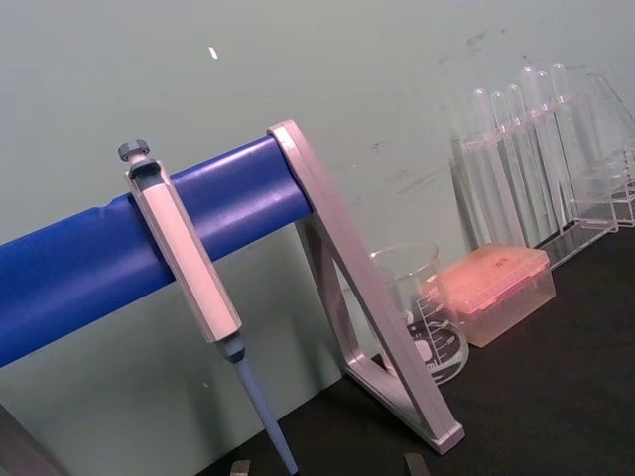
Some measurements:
the spot at pixel (x=179, y=416) depth value: 16.8 inches
the spot at pixel (x=580, y=199) distance from viewpoint: 23.6 inches
depth at the spot at pixel (x=116, y=150): 15.4 inches
depth reading for the spot at pixel (x=144, y=204): 9.1 inches
camera depth of the spot at pixel (x=421, y=218): 21.0 inches
